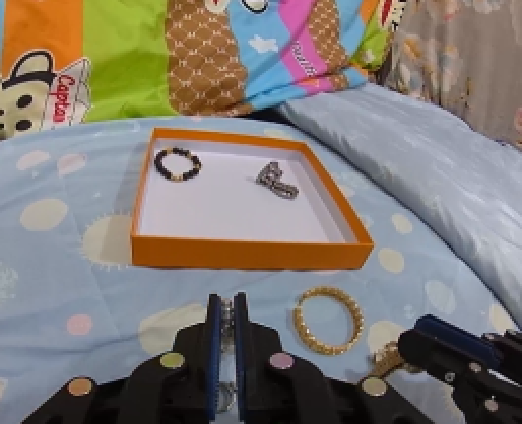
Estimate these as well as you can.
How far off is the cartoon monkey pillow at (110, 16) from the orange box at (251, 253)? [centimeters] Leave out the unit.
44.2
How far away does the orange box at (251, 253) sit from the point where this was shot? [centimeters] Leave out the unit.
22.9
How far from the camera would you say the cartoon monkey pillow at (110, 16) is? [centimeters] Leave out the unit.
36.3
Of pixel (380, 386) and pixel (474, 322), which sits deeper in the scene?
pixel (474, 322)
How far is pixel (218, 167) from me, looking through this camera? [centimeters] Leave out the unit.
36.4
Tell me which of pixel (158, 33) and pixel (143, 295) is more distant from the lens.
pixel (158, 33)
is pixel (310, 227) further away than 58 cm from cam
nope
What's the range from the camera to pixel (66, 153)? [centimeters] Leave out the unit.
30.5
